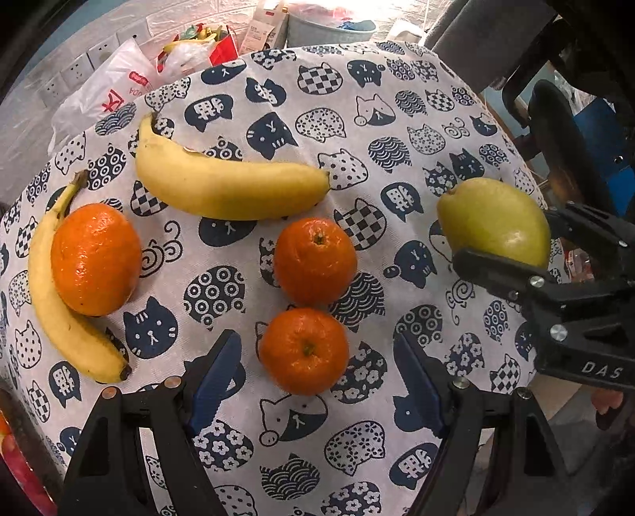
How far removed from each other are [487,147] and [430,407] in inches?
10.70

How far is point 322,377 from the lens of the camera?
0.349 feet

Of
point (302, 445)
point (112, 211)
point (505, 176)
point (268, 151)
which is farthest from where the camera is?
point (505, 176)

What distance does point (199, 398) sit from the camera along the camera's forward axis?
6.9cm

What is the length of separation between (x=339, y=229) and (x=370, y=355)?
8.4 centimetres

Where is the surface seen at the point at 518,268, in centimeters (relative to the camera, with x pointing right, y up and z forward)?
(8.9, 0.0, 7.9)

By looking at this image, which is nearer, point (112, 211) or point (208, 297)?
point (112, 211)

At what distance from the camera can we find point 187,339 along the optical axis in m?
0.131

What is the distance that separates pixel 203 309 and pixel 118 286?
5.6cm

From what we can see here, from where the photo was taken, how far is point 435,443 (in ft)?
0.408

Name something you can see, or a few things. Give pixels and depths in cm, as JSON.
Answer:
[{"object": "tabletop", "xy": [417, 131], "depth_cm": 19.6}]

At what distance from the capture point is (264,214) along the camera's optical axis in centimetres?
14.1

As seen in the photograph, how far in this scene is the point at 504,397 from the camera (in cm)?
6.0

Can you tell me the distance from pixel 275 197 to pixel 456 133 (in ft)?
0.695

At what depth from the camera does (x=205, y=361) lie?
8.6cm

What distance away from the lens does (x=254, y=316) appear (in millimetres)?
143

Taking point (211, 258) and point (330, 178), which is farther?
point (330, 178)

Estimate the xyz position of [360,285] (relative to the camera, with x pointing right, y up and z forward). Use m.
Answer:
(0.030, -0.011, 0.161)
